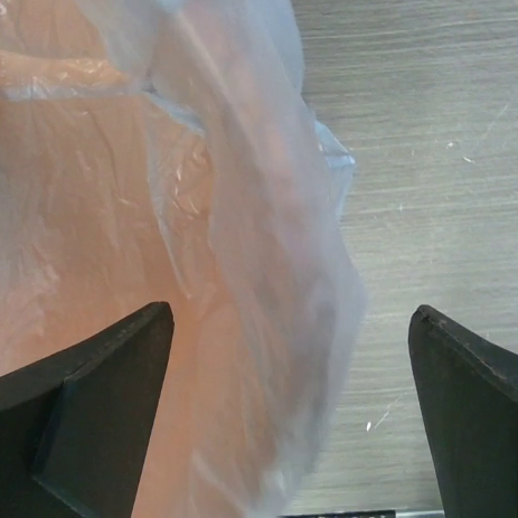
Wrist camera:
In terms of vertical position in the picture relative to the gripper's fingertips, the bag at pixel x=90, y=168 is further up.
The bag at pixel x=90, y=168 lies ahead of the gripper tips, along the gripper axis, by 16 cm.
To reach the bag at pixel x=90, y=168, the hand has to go left.
